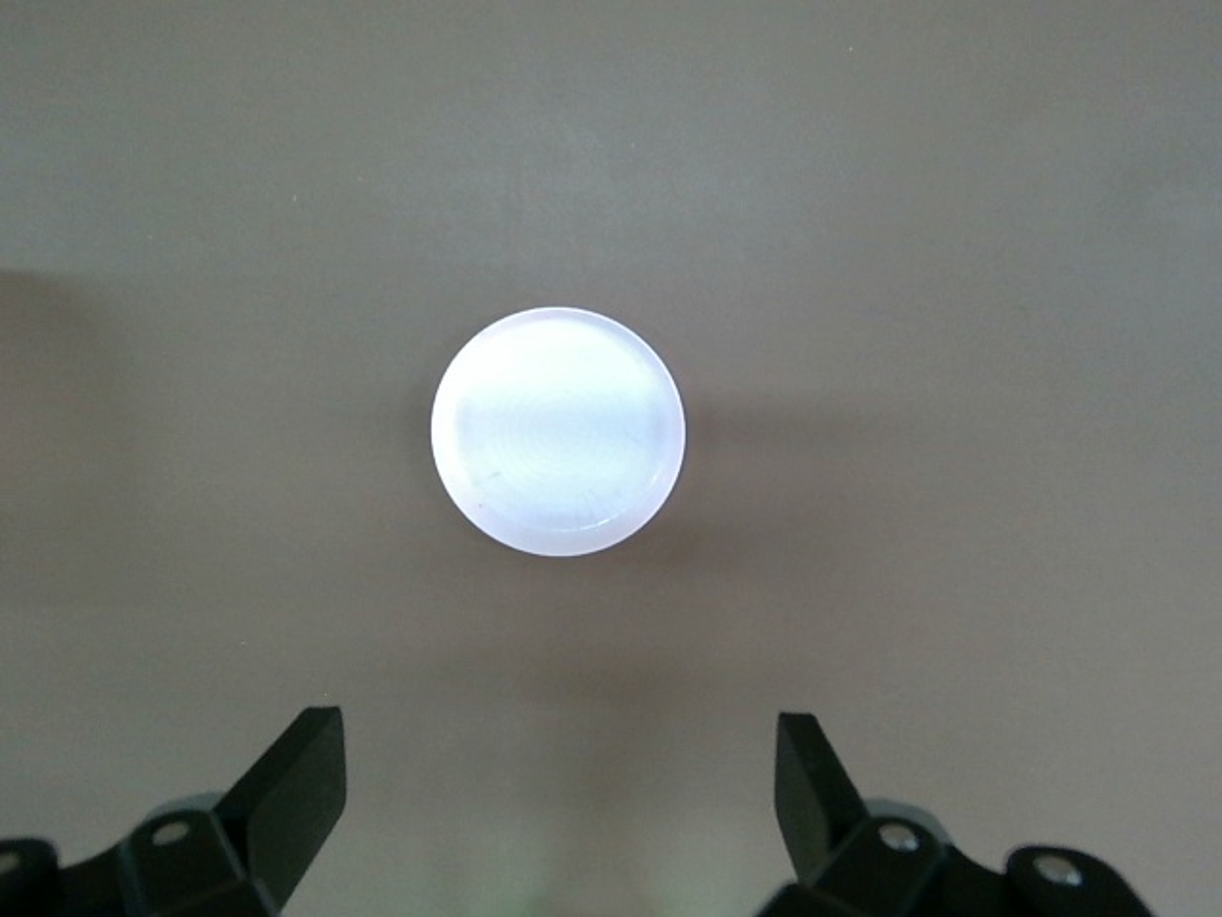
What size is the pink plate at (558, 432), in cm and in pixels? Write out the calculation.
Actual size ≈ 18.6 cm
Opposite edges: (430, 432), (684, 432)
Size in pixels = 684 - 430 = 254 px
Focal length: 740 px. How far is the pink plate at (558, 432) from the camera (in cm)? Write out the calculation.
Distance from the camera = focal length * actual size / size in pixels = 740 * 18.6 / 254 = 54.2 cm
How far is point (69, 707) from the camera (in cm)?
61.0
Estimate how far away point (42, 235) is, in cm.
52.4
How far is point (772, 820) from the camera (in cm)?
63.1
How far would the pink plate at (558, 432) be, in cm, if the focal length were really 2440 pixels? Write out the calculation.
Distance from the camera = focal length * actual size / size in pixels = 2440 * 18.6 / 254 = 178.7 cm
